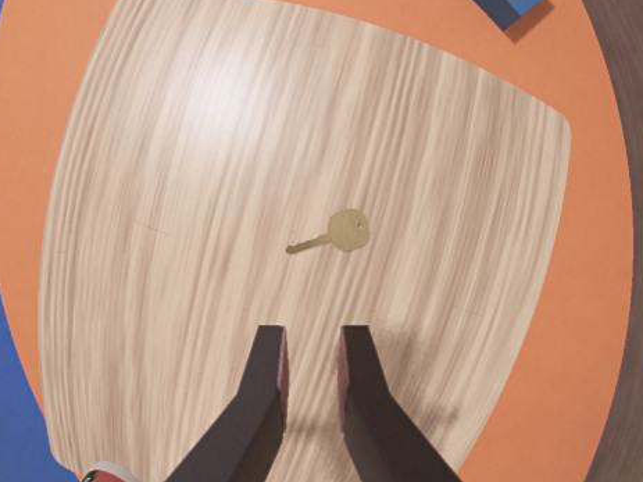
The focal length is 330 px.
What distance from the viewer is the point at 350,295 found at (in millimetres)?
228

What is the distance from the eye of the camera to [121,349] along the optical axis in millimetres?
218

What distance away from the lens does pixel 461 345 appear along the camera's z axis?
23.9 centimetres

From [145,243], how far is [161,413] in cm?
14.4

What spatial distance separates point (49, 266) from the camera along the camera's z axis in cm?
20.7

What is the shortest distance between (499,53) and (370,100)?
133mm

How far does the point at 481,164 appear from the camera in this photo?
0.743ft

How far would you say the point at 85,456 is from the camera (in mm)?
225

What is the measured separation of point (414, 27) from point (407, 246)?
0.569ft

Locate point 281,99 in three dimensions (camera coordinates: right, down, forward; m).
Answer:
(-0.027, -0.098, 0.211)

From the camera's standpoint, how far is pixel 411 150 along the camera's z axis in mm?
221

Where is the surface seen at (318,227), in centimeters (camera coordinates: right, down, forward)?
(-0.2, -0.9, 22.1)

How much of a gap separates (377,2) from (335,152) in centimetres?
13.3

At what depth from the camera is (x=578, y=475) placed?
0.285 metres
